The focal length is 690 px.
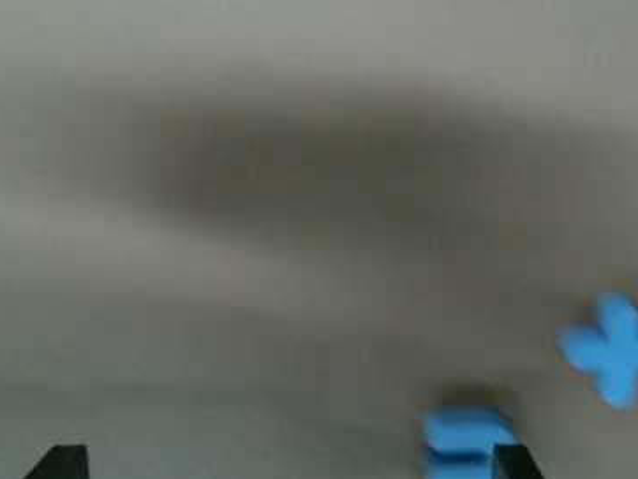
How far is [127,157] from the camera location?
16.5cm

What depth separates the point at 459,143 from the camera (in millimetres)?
166

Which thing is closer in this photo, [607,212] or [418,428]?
[607,212]

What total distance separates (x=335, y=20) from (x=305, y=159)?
1.33 inches

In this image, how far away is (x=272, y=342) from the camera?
0.185 m

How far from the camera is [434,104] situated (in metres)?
0.162

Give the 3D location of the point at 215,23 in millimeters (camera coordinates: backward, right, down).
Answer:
(-154, -24, -49)

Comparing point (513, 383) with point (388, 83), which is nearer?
point (388, 83)

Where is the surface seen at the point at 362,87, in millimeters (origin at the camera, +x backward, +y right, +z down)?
(-160, 10, -36)

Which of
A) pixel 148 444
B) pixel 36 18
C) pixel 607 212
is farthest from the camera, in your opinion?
pixel 148 444

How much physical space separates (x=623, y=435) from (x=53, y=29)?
0.188 metres

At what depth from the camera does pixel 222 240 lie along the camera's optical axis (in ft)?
0.569

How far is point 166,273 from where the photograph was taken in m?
0.176

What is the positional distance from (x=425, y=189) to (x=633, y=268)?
0.061m

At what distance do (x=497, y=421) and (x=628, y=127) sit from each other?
0.087 m

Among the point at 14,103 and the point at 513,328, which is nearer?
the point at 14,103

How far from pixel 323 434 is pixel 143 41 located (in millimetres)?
116

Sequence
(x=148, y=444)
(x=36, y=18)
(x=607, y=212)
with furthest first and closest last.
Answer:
1. (x=148, y=444)
2. (x=607, y=212)
3. (x=36, y=18)

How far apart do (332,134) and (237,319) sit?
5.5cm

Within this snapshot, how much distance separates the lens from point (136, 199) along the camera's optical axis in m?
0.169

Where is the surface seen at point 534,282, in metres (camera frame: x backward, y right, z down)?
(-0.181, 0.057, 0.011)

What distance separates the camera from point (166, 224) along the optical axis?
0.563 ft

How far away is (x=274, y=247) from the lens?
6.88 inches
